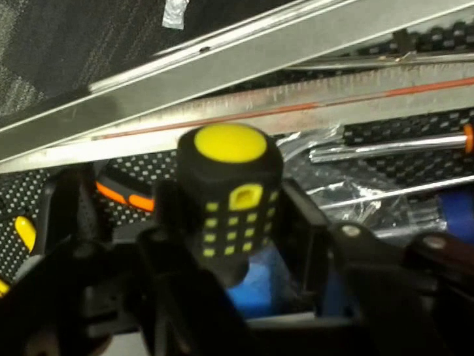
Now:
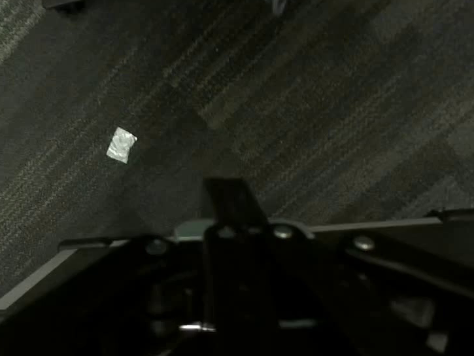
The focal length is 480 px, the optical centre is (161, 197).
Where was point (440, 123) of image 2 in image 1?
out of view
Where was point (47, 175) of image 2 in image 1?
[111, 60]
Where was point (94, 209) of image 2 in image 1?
hidden
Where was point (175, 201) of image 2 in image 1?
hidden
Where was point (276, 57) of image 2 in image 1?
out of view
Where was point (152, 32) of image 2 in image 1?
out of view
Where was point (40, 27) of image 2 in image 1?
out of view
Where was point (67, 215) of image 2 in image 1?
hidden
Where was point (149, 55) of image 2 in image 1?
out of view
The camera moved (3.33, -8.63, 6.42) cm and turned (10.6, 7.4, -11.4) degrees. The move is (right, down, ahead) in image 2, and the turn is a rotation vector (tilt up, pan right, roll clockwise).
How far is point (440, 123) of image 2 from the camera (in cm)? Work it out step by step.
In image 1: out of view, so can't triangulate
Depth ≈ 81.0 cm
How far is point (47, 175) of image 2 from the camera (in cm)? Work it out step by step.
In image 1: (111, 60)
Lens distortion: small
Corrected for the turn = (111, 60) rotated by (-10.6, -7.4, 11.4) degrees = (70, 137)
Disparity in y = 137 - 175 = -38 px
Pixels from centre = 137 - 197 = -60 px
Depth = (focal length · move down - pixels from centre · move ahead) / disparity = (480 · (-8.63) - (-60) · 6.42) / (-38) = (-4142.4 - (-385.2)) / (-38) = -3757.2 / (-38) = 98.9 cm
